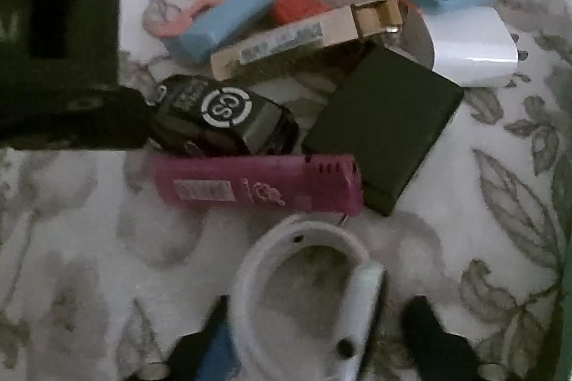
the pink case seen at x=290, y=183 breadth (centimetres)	1.6
